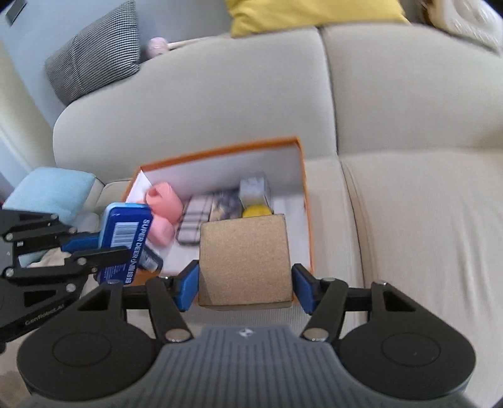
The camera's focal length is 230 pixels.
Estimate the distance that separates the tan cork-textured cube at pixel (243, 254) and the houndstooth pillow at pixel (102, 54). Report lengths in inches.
26.4 inches.
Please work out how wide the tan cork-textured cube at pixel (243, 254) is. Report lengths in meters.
0.050 meters.
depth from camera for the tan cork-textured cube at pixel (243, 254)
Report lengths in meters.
0.126 meters.
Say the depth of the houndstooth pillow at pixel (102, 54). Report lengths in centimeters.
41.2 centimeters.
